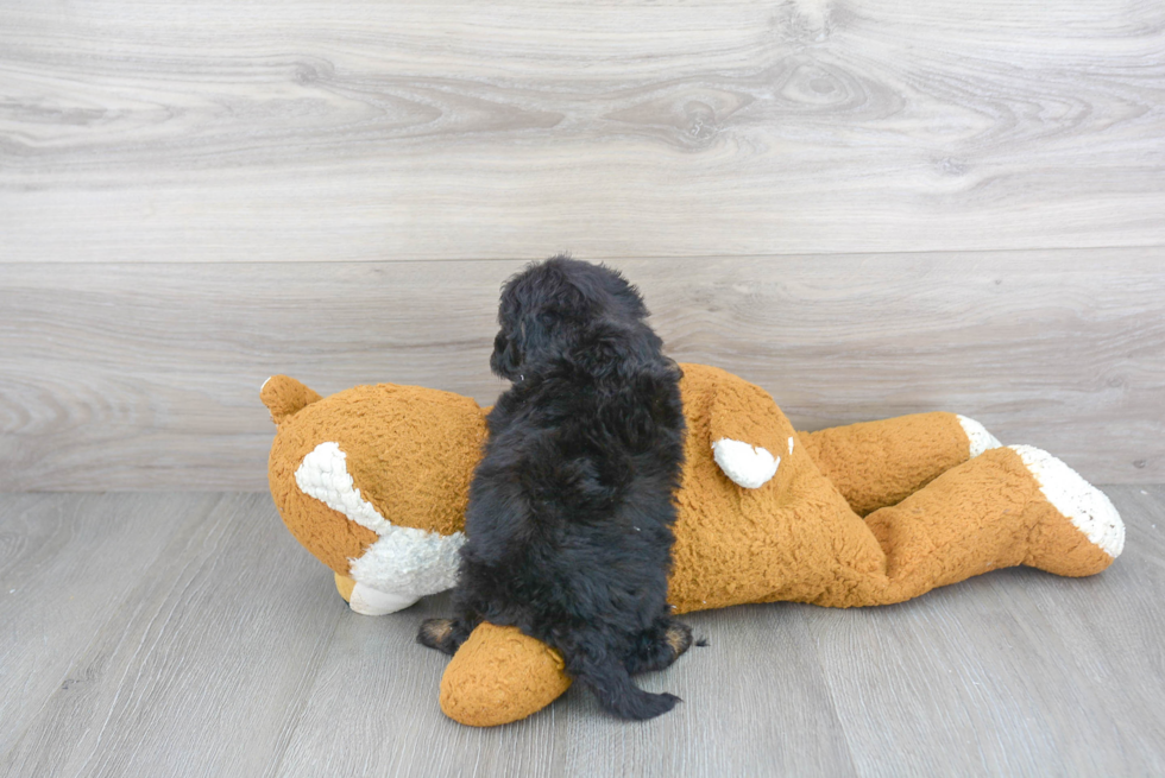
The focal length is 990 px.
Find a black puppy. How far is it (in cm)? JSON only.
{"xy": [578, 485], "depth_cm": 64.3}
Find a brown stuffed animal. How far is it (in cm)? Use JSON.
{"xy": [725, 513], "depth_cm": 71.6}
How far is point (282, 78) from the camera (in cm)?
82.0
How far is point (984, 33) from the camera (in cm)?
79.6
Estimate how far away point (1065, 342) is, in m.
0.871
